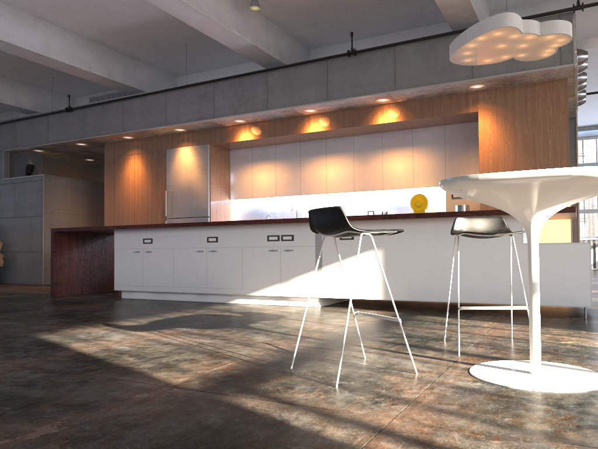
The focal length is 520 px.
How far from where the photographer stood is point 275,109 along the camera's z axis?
304 inches

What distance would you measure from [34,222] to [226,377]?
927cm

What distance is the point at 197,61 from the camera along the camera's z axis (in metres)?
9.16

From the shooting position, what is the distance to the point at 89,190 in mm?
11004

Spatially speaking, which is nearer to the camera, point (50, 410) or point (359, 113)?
point (50, 410)

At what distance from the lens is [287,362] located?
2849mm

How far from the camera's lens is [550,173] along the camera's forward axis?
2135 millimetres

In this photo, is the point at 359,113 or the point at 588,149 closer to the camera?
the point at 359,113

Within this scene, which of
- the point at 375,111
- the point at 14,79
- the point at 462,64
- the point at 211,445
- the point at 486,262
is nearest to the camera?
the point at 211,445

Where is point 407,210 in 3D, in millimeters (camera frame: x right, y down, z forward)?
(1352, -401, 8105)

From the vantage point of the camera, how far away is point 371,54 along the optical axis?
23.2 feet

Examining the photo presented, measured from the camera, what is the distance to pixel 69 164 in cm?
1082

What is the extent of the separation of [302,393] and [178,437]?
0.65 meters

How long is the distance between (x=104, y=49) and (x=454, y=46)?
589 centimetres

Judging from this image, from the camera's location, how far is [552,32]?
16.2ft

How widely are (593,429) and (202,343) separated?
2.42m

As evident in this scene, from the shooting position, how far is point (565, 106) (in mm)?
6408

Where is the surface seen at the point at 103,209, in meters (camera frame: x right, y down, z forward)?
(-4.76, -0.59, 11.32)

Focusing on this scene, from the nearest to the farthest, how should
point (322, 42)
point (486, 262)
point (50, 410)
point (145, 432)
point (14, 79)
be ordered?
point (145, 432) < point (50, 410) < point (486, 262) < point (322, 42) < point (14, 79)

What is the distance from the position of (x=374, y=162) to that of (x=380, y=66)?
5.21 feet

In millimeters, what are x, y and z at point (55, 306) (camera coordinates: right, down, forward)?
(-3070, 812, 5987)

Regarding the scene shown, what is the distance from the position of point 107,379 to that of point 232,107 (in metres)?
6.19

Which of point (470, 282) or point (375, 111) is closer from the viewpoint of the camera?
point (470, 282)
